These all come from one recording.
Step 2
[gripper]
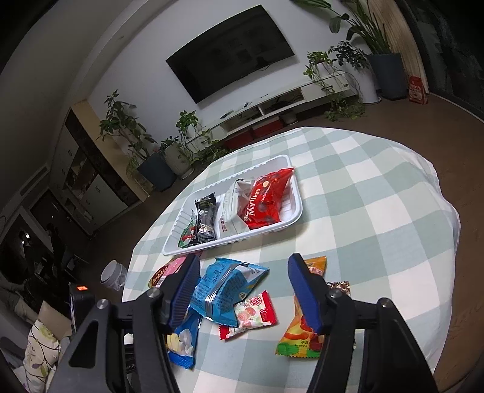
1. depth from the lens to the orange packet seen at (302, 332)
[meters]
Roughly 0.128 meters
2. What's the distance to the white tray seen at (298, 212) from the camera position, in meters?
Roughly 0.240 meters
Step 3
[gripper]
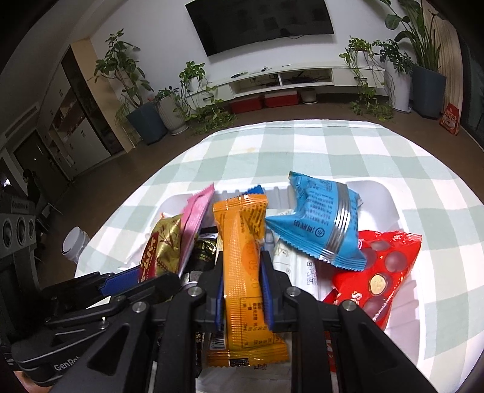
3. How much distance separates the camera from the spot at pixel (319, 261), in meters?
Roughly 0.116 meters
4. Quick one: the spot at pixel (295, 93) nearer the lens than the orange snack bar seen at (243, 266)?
Nope
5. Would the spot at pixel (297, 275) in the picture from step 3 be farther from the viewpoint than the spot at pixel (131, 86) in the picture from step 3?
Nope
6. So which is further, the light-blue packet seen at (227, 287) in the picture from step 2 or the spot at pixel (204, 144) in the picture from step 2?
The spot at pixel (204, 144) in the picture from step 2
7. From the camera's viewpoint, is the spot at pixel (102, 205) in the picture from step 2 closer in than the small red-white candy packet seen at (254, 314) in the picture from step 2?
Nope
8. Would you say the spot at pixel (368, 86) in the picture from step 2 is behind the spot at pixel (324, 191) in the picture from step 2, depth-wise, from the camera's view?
Yep
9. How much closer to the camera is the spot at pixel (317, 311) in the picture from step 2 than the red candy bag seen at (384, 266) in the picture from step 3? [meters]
0.031 meters
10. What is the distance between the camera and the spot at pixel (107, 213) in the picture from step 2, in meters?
Roughly 3.359 meters
